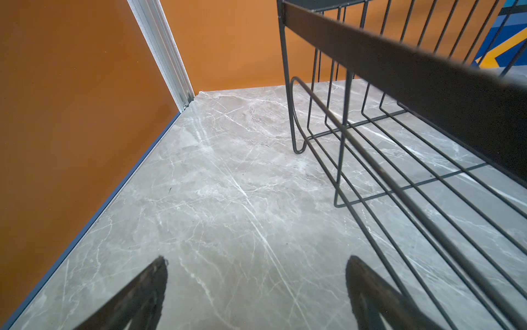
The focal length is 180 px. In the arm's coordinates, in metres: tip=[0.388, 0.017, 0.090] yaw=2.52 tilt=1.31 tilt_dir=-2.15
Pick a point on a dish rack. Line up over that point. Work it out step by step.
Dish rack: pixel (471, 108)
Spot straight below the gripper: (268, 308)
Offset right in the image: about 0.065 m
Offset up in the image: about 0.006 m
Image right, in the arm's axes = (cos(yaw), sin(yaw)) = (cos(2.52), sin(2.52)) = (-0.813, 0.582)
Image up, in the arm's axes = (-sin(yaw), cos(yaw)) = (-0.582, -0.813)
Move = offset right * image right + offset up * image up = 0.065 * (-0.813, 0.582) + 0.006 * (-0.582, -0.813) = (-0.056, 0.033) m
New position = tip + move = (0.388, 0.017) + (-0.056, 0.033) = (0.332, 0.050) m
Length of the move = sqrt((-0.056)^2 + 0.033^2) = 0.065 m
Already lined up (within 0.02 m)? 0.065 >= 0.02, so no
